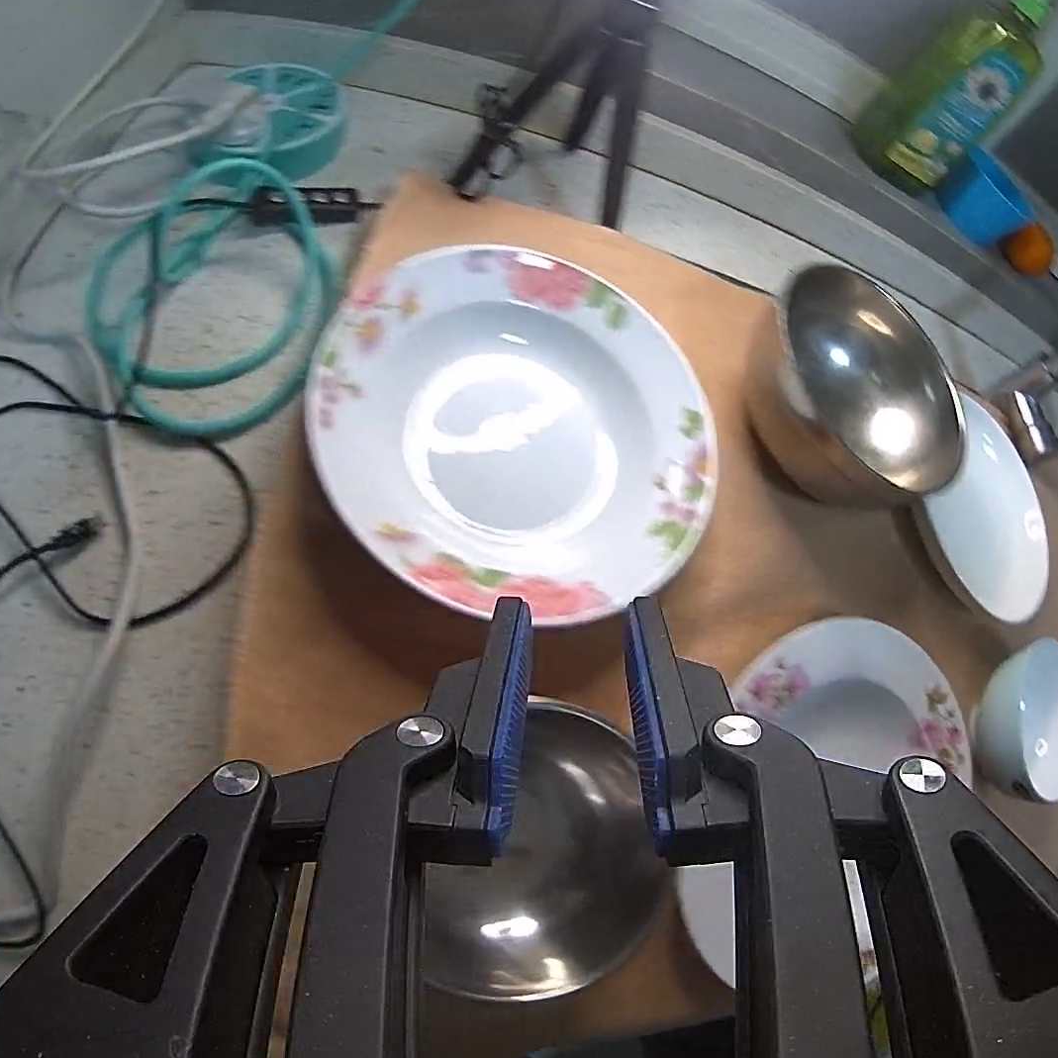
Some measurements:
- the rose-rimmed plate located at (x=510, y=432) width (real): 17.8 centimetres
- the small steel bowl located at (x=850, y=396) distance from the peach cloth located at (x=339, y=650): 30.3 centimetres
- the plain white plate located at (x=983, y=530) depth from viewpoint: 38.8 centimetres
